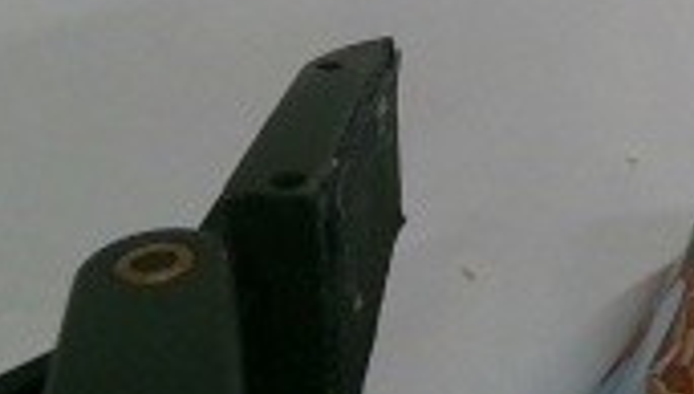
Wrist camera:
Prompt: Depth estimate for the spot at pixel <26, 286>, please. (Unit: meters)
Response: 0.155

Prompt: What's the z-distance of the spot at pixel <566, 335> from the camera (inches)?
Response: 6.9

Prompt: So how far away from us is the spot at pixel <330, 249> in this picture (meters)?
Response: 0.075

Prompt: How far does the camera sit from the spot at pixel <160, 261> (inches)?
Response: 2.9

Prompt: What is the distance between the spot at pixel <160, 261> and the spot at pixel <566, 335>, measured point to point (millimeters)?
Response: 121

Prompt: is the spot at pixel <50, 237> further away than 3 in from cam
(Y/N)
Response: Y

